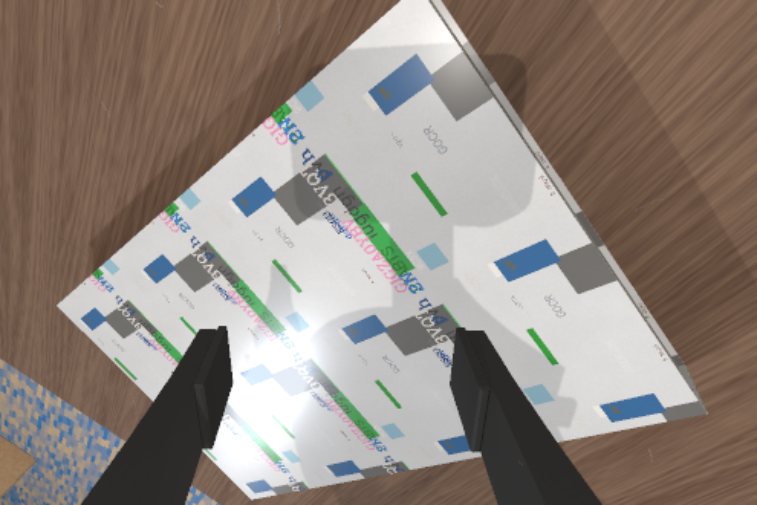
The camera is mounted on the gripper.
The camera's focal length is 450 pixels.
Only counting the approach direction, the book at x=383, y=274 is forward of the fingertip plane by 6 cm.
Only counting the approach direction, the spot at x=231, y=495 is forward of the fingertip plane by 13 cm.
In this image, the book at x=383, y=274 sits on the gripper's right.
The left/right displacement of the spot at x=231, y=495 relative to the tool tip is 7 cm to the left.
